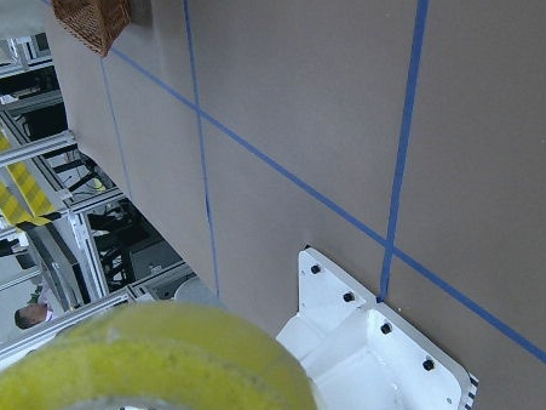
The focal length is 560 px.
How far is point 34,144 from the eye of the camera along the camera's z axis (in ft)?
4.892

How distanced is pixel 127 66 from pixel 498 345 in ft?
2.548

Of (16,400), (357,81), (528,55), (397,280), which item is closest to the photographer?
(16,400)

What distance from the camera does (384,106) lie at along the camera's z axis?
505 millimetres

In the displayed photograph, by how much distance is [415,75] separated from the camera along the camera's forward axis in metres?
0.462

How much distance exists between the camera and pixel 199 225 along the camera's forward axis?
3.272 feet

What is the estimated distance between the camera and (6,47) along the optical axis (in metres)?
1.959

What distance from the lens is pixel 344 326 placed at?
0.611m

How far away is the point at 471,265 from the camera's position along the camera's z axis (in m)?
0.486

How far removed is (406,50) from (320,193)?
0.718ft

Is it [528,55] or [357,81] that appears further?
[357,81]

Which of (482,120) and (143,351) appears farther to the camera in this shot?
(482,120)

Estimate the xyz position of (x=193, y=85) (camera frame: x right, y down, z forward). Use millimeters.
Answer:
(-116, -173, 812)

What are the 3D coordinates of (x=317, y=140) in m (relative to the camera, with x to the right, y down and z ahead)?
(0.048, -0.070, 0.606)

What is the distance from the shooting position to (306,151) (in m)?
0.631

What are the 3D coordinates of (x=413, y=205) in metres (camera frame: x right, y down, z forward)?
(0.130, 0.001, 0.520)

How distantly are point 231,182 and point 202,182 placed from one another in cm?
10.5

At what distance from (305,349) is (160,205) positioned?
0.561 meters

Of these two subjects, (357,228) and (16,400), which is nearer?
(16,400)

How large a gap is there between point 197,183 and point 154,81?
0.182 metres

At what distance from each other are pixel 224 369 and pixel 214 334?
1.3 cm

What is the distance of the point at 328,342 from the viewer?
1.994ft

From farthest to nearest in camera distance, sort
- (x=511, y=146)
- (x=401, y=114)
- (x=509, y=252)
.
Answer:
1. (x=401, y=114)
2. (x=509, y=252)
3. (x=511, y=146)
